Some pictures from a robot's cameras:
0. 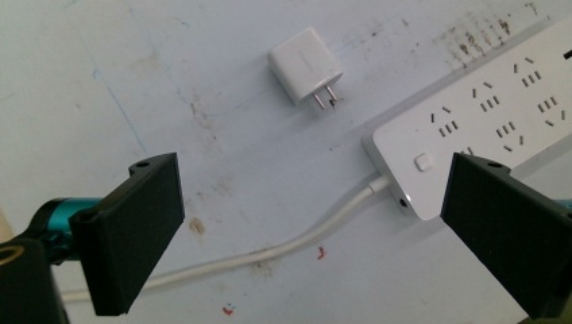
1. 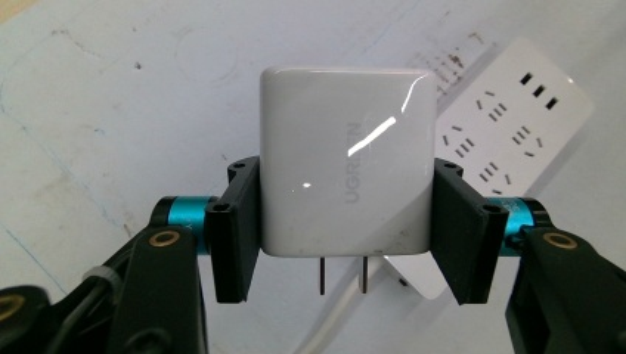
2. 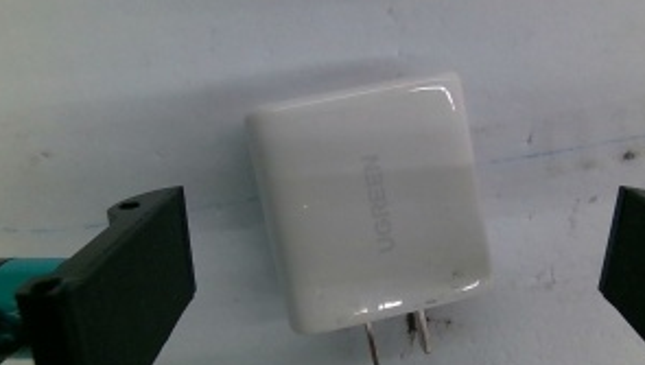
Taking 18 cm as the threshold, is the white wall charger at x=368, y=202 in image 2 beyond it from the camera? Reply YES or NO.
NO
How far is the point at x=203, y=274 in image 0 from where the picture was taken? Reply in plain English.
About 25.6 cm.
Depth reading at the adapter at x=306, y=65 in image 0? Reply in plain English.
I'd estimate 24.2 cm.
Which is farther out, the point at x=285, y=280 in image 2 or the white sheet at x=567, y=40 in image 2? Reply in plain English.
Probably the white sheet at x=567, y=40 in image 2.
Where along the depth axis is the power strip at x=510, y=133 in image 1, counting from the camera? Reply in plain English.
Roughly 24.5 cm from the viewpoint.
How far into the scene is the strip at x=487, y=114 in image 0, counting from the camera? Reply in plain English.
Close to 24.2 cm.
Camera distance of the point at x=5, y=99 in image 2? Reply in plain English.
I'd say 11.9 cm.
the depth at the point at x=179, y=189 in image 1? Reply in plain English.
Looks like 23.8 cm.
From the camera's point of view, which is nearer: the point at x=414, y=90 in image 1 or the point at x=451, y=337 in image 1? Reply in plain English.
The point at x=414, y=90 in image 1.
